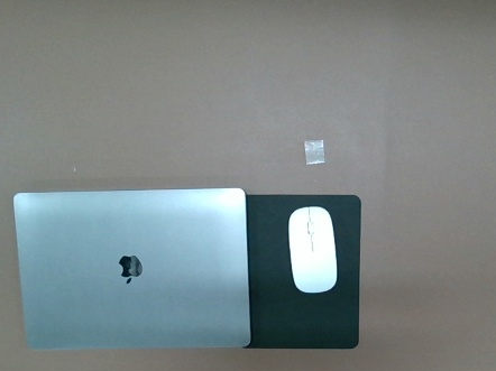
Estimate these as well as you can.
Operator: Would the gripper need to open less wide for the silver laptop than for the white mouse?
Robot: no
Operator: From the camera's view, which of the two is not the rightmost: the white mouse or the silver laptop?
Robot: the silver laptop
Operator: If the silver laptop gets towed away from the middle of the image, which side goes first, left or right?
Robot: left
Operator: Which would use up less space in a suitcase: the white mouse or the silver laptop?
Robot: the white mouse
